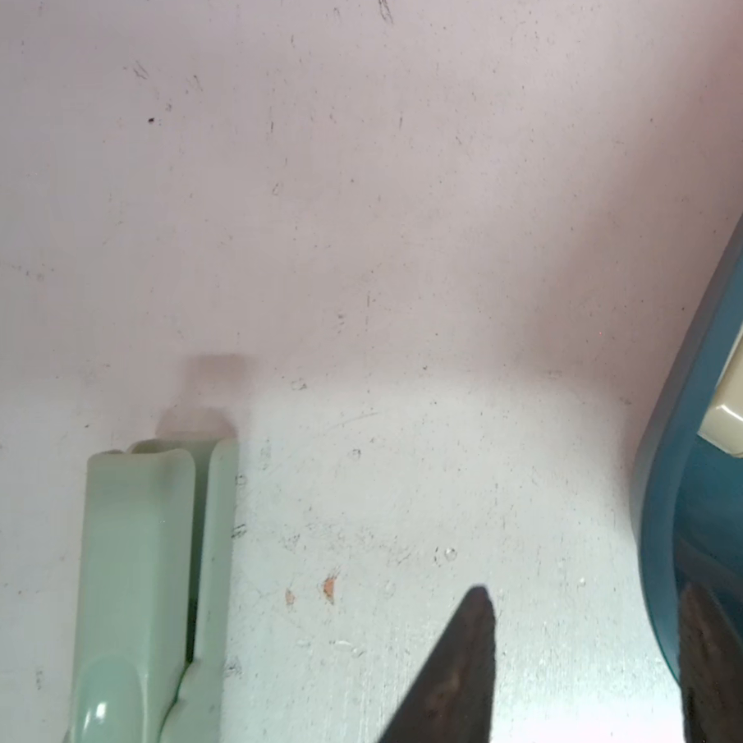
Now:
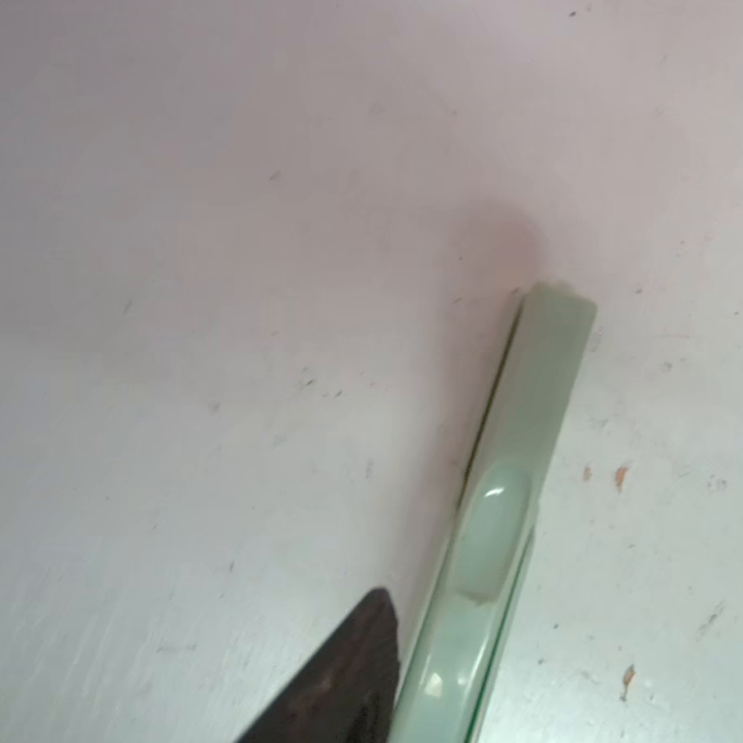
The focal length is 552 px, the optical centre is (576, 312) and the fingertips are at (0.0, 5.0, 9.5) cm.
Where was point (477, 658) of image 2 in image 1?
out of view
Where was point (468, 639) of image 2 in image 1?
out of view
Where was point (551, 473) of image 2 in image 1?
[246, 612]
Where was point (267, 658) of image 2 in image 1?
out of view
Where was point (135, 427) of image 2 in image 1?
out of view
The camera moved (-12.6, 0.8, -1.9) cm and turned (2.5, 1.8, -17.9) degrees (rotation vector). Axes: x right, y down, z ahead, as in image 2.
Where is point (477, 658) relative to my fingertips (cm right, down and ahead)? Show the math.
In image 1: out of view, so can't triangulate
Estimated depth ≈ 14.6 cm
Right of the camera ≈ -2.6 cm
Down from the camera ≈ 8.6 cm
From the fingertips = (right, down, depth) − fingertips = (-2.6, 8.6, 14.6) − (0.0, 5.0, 9.5) = (-2.6, 3.6, 5.1) cm
Between the fingers? no
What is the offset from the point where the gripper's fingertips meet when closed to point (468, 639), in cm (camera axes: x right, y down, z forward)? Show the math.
In image 1: out of view, so can't triangulate
Estimated depth ≈ 14.6 cm
Right of the camera ≈ -2.9 cm
Down from the camera ≈ 8.1 cm
From the fingertips = (right, down, depth) − fingertips = (-2.9, 8.1, 14.6) − (0.0, 5.0, 9.5) = (-2.9, 3.1, 5.1) cm
Between the fingers? no
